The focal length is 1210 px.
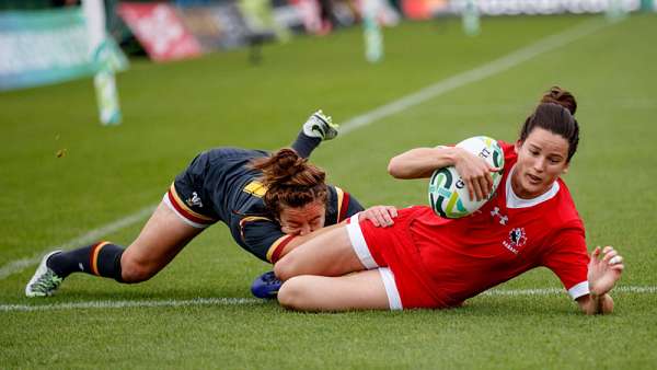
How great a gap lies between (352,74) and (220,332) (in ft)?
60.7

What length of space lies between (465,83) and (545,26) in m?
20.9

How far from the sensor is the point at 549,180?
240 inches

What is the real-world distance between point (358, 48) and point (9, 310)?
25956mm

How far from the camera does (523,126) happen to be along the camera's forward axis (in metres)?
6.22

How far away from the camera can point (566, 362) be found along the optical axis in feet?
17.8

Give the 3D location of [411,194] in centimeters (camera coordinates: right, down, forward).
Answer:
(75, 8, 1103)

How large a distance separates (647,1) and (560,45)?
74.0ft

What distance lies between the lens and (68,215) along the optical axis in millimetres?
10594

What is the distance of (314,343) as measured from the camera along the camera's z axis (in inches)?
232

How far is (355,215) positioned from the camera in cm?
683

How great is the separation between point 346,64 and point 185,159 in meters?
14.0

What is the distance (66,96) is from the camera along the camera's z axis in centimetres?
2206

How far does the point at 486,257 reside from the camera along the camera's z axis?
20.7 feet

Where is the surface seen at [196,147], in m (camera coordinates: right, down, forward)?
(-1.60, -0.46, 14.70)

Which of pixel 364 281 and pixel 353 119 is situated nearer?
pixel 364 281

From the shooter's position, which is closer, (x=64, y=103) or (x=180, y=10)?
(x=64, y=103)

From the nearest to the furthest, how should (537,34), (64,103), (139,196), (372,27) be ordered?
(139,196) < (64,103) < (372,27) < (537,34)

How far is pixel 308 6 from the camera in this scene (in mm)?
41562

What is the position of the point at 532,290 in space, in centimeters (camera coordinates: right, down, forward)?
(121, 62, 717)

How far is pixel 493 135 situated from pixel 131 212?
19.3ft

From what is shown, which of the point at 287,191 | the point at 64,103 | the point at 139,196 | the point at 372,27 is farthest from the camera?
the point at 372,27

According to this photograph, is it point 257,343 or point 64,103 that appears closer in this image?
point 257,343
